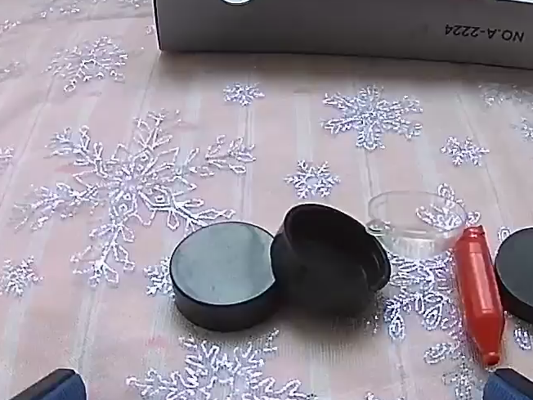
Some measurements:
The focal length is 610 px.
Horizontal move in the image needed to bring the open black round case seen at (329, 260) to the black round lid: left.
The open black round case seen at (329, 260), as compared with the red crayon, is found further to the left in the image.
